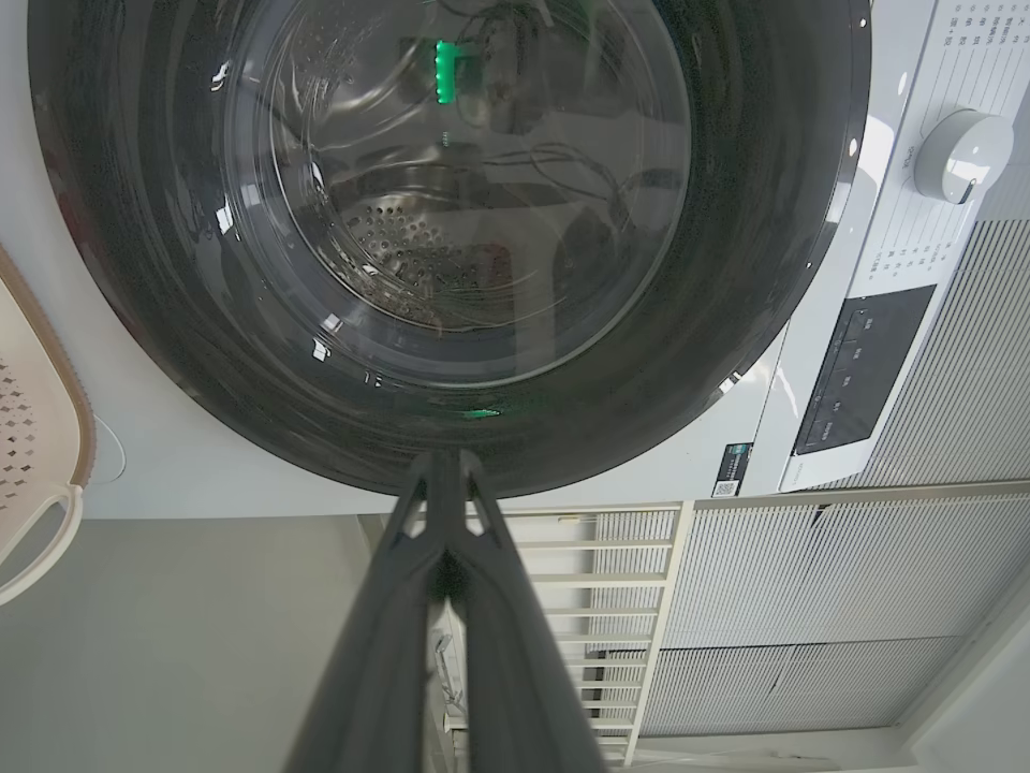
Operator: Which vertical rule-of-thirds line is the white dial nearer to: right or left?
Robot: right
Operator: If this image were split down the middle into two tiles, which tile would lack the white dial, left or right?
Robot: left
